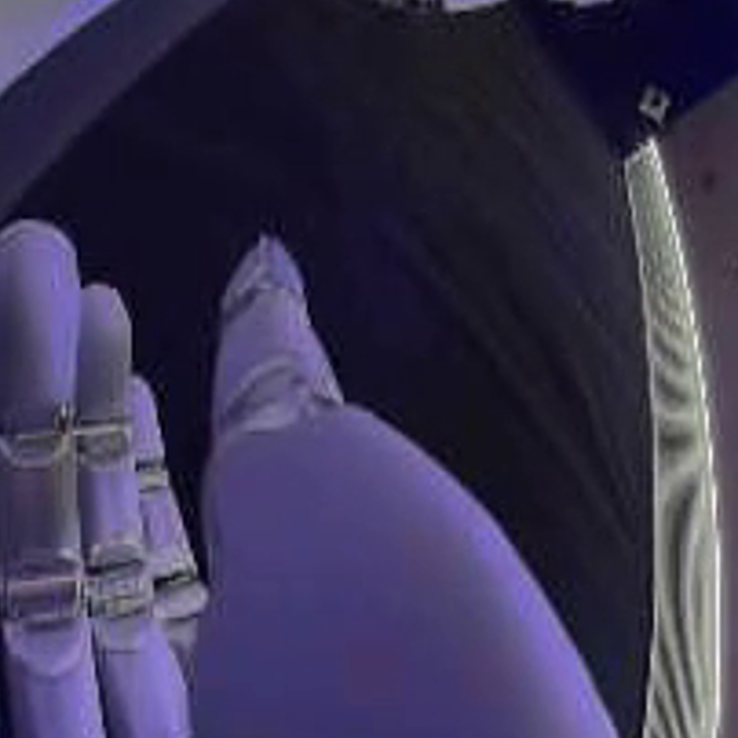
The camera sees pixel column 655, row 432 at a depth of 147.1 cm.
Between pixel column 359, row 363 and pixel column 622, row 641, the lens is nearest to pixel column 359, row 363.
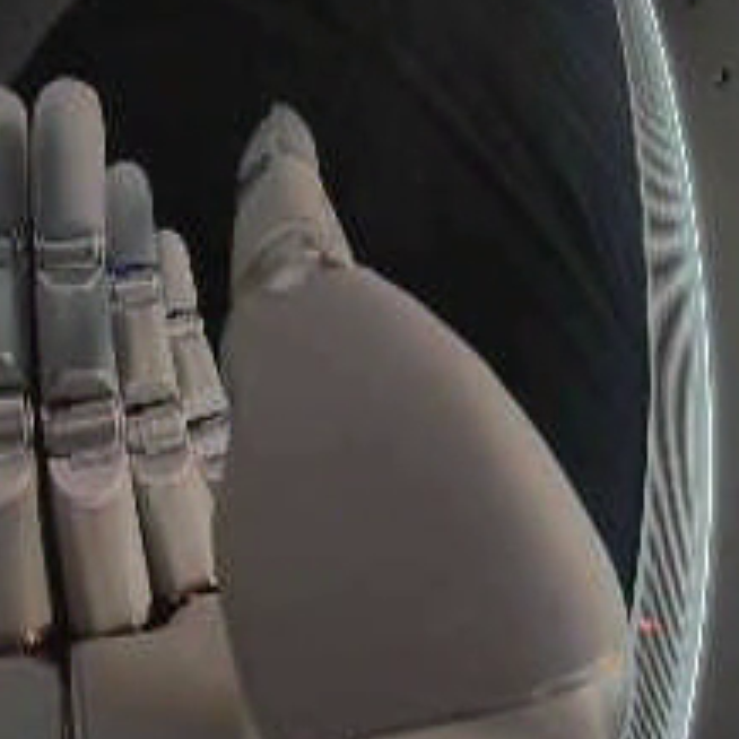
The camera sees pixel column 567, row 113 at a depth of 116.1 cm.
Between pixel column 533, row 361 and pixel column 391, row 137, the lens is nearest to pixel column 391, row 137.
